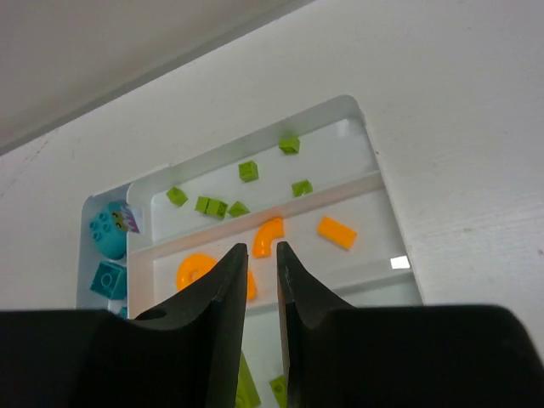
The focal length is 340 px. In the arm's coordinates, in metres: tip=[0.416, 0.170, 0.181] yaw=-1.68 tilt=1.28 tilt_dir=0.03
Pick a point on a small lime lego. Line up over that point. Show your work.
Small lime lego: at (303, 187)
Spot straight below the gripper: (347, 289)
Offset right in the image ≈ -0.031 m
Offset up in the image ≈ 0.095 m
Image right, in the arm's axes = (cos(yaw), sin(yaw)) = (cos(-1.68), sin(-1.68)) = (-0.109, -0.994)
Image up, in the arm's axes = (-sin(yaw), cos(yaw)) = (0.994, -0.109)
Move = offset right × image right + offset up × image up = -0.031 × (-0.109, -0.994) + 0.095 × (0.994, -0.109) = (0.098, 0.020) m
New position = tip + move = (0.416, 0.170) + (0.098, 0.020) = (0.514, 0.190) m
Length of the move = √(0.098² + 0.020²) = 0.100 m
Lined up before moving (within 0.02 m)? 0.100 ≥ 0.02, so no
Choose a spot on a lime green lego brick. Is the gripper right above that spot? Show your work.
Lime green lego brick: at (248, 170)
Spot straight below the gripper: (347, 289)
Offset right in the image ≈ -0.086 m
Offset up in the image ≈ 0.122 m
Image right, in the arm's axes = (cos(yaw), sin(yaw)) = (cos(-1.68), sin(-1.68)) = (-0.109, -0.994)
Image up, in the arm's axes = (-sin(yaw), cos(yaw)) = (0.994, -0.109)
Move = offset right × image right + offset up × image up = -0.086 × (-0.109, -0.994) + 0.122 × (0.994, -0.109) = (0.131, 0.072) m
New position = tip + move = (0.416, 0.170) + (0.131, 0.072) = (0.547, 0.242) m
Length of the move = √(0.131² + 0.072²) = 0.149 m
Lined up (within 0.02 m)? 0.149 ≥ 0.02, so no
